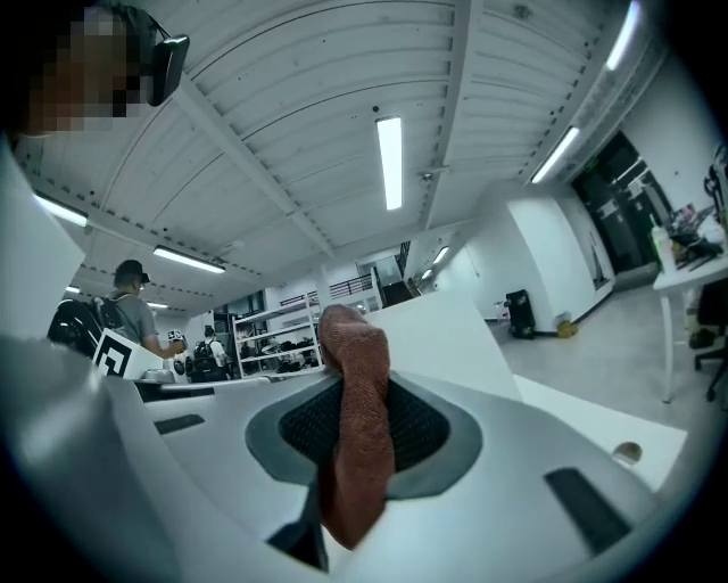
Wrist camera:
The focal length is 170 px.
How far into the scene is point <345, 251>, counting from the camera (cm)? 355.3
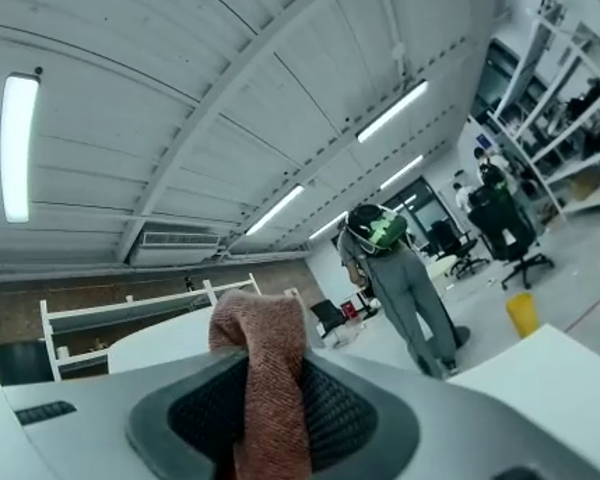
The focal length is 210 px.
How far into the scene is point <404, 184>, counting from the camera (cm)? 520.7
